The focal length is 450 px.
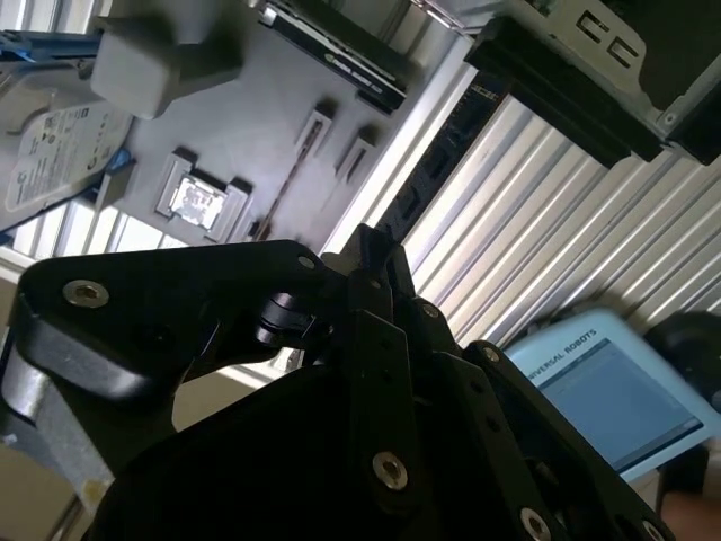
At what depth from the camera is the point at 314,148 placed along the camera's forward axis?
338 mm

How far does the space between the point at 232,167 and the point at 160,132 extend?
58mm

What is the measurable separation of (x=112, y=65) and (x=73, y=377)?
16.9 centimetres

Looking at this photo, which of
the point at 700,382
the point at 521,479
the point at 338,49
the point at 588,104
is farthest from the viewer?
the point at 700,382

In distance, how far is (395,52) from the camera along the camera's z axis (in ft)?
1.017

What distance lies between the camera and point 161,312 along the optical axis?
76 mm

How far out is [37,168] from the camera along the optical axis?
0.799ft

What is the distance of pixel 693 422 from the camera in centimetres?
43.4

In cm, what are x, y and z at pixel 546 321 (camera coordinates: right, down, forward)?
(17.6, 4.9, 41.8)

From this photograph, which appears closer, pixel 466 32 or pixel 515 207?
pixel 466 32

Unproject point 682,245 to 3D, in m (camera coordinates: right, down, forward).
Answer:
(0.278, -0.021, 0.380)

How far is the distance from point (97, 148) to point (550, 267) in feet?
1.200

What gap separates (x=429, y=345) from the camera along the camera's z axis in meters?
0.104

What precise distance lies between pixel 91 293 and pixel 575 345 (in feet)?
1.319

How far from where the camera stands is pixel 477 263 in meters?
0.391

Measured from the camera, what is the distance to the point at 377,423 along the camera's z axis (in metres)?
0.068

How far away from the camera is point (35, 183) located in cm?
24.8

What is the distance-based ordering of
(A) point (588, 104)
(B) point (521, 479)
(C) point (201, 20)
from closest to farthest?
1. (B) point (521, 479)
2. (A) point (588, 104)
3. (C) point (201, 20)

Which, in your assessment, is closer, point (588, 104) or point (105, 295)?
point (105, 295)

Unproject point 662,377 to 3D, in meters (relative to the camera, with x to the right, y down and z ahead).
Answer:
(0.278, 0.099, 0.405)

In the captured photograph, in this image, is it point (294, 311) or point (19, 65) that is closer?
point (294, 311)
